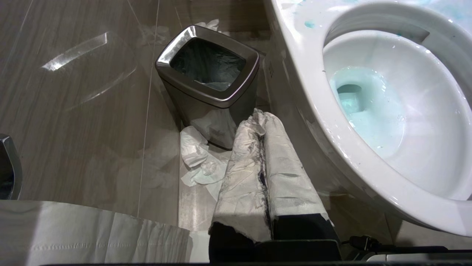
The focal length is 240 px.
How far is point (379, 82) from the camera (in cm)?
59.0
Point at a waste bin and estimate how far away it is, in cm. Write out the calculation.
Position in the image: (207, 65)
Edges: (183, 123), (232, 38)
Size in the image = √((232 - 183)² + (123 - 38)²) = 98 px
True size ≈ 29.8 cm
Distance = focal length · true size / size in the image = 240 · 29.8 / 98 = 73.0 cm
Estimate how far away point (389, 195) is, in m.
0.314
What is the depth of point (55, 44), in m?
0.261
